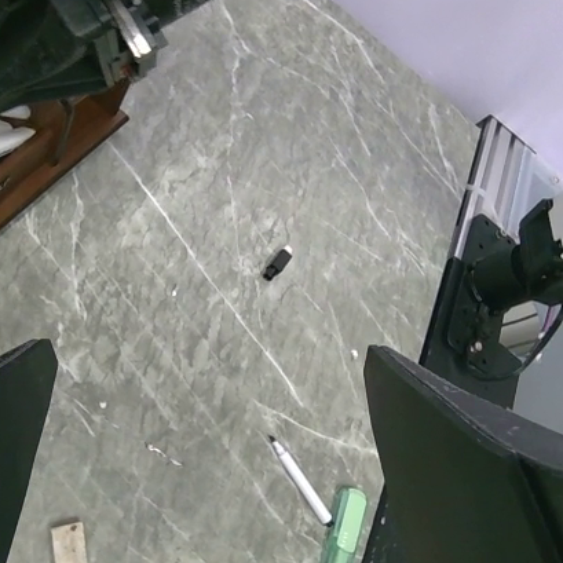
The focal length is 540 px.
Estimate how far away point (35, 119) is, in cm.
38.0
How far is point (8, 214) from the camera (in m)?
0.396
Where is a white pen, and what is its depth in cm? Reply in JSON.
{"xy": [292, 467], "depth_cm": 44.4}
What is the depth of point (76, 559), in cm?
34.8
